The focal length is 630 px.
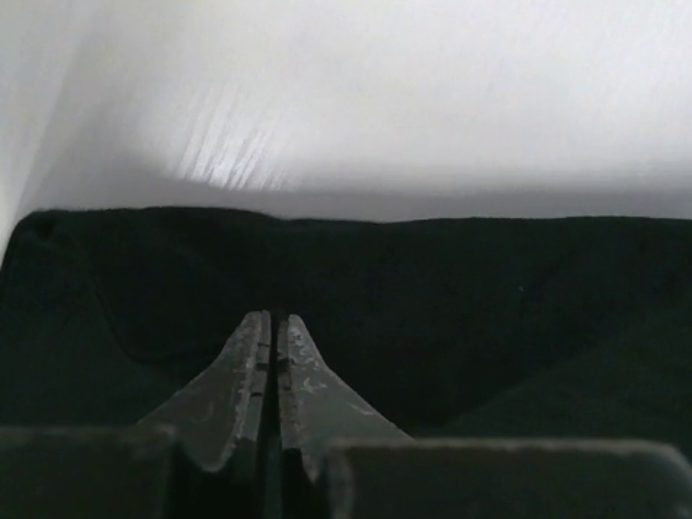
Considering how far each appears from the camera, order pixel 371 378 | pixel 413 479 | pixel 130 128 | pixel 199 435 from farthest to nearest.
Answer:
pixel 371 378
pixel 130 128
pixel 199 435
pixel 413 479

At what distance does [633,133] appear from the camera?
10.27 inches

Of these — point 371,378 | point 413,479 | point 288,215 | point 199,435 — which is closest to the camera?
point 413,479

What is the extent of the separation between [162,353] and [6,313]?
5.2 centimetres

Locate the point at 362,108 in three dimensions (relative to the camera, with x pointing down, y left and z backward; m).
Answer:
(-0.052, -0.005, -0.216)

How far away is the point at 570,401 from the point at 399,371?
0.295ft

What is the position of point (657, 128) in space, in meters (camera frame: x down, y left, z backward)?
(-0.053, -0.125, -0.265)

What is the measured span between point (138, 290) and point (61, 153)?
0.05 meters

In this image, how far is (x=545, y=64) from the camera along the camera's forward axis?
0.24 metres

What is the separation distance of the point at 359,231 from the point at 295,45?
0.07 m

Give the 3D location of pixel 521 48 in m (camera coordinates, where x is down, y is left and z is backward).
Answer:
(-0.076, -0.062, -0.232)

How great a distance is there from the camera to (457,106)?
22.9 cm

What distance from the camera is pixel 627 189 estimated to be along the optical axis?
0.27m

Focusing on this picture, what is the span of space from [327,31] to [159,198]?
0.255 feet

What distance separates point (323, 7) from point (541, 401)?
0.19 meters

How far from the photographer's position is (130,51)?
183 mm

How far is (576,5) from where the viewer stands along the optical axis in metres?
0.23

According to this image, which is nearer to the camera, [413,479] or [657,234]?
[413,479]

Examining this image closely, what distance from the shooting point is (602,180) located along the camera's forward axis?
0.26m

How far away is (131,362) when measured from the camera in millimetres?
208

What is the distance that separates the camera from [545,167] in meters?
0.25

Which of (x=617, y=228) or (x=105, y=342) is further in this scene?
(x=617, y=228)

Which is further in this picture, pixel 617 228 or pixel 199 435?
pixel 617 228
